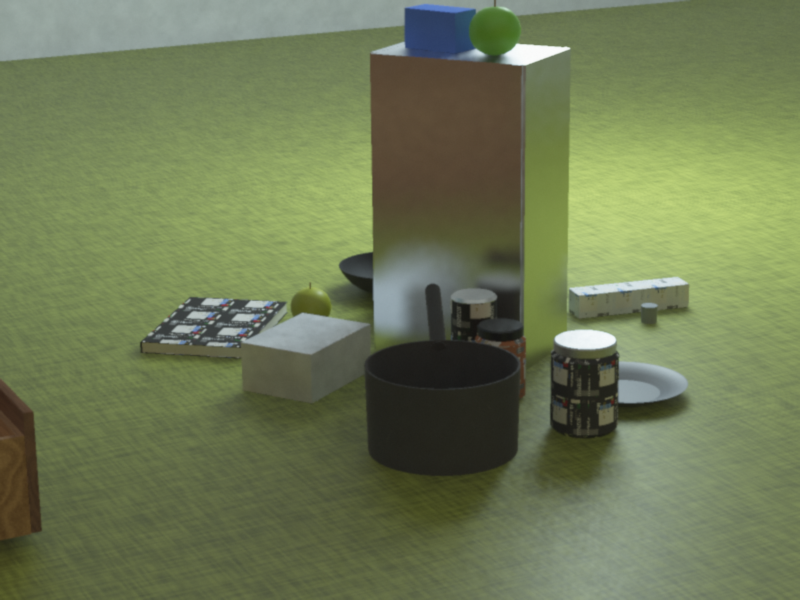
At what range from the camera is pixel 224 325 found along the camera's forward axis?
9.645ft

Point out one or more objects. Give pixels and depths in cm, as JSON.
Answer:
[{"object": "box", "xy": [305, 357], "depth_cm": 263.2}, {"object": "cap", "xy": [649, 313], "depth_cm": 297.5}]

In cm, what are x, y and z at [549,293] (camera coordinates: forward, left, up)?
(281.4, -22.0, 1.0)

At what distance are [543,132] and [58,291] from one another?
3.060ft

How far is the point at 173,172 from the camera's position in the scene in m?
4.041

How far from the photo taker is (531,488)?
234.4 cm

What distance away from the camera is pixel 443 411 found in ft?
7.741

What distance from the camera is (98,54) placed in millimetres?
5527

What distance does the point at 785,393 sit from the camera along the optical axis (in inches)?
104.95

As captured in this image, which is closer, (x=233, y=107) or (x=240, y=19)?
(x=233, y=107)

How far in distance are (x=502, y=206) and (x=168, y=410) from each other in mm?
549

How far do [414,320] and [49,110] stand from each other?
2.145 m

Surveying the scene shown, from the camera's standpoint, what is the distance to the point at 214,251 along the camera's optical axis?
3426 millimetres

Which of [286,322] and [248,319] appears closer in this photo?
[286,322]

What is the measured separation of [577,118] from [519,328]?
6.571 feet

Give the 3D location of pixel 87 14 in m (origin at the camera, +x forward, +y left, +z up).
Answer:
(5.517, 0.900, 0.822)

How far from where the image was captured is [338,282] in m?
3.225

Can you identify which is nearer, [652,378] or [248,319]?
[652,378]
